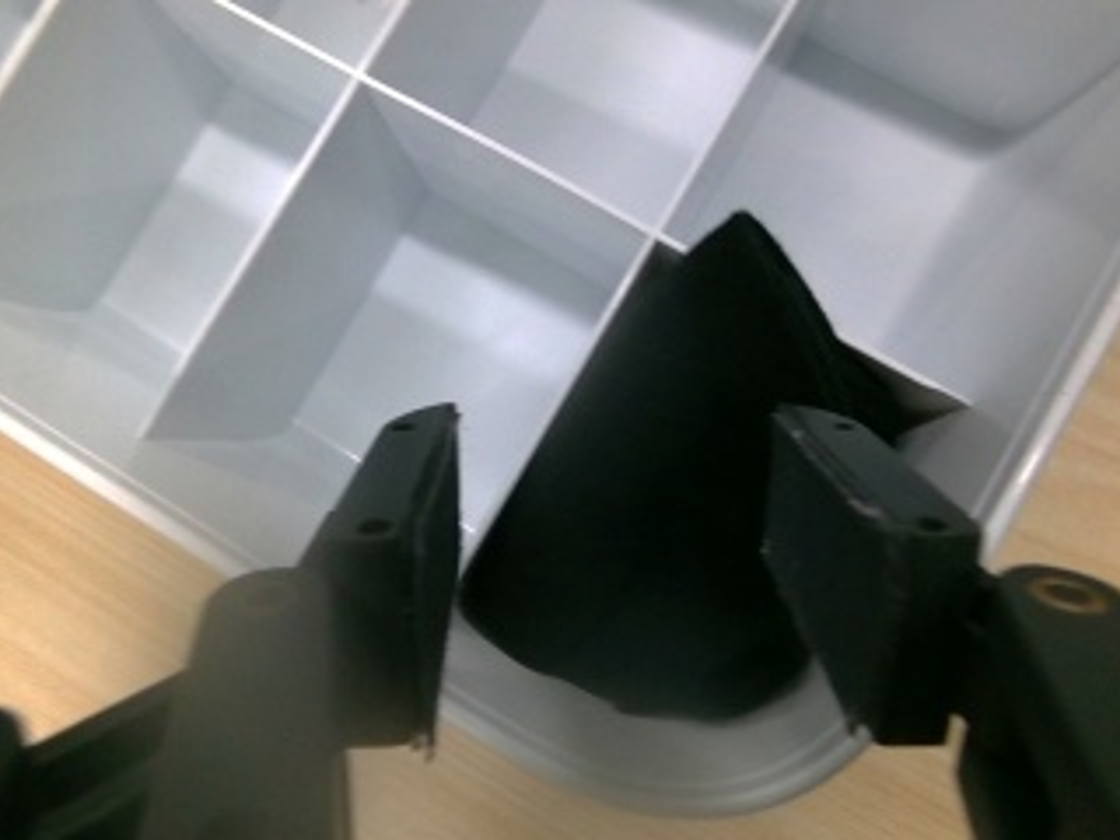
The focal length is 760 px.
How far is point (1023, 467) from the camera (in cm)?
10.2
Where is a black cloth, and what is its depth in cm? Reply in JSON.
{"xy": [617, 589], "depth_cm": 12.5}
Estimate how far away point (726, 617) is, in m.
0.124
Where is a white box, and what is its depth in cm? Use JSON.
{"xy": [211, 225], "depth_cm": 19.4}
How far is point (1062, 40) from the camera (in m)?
0.150
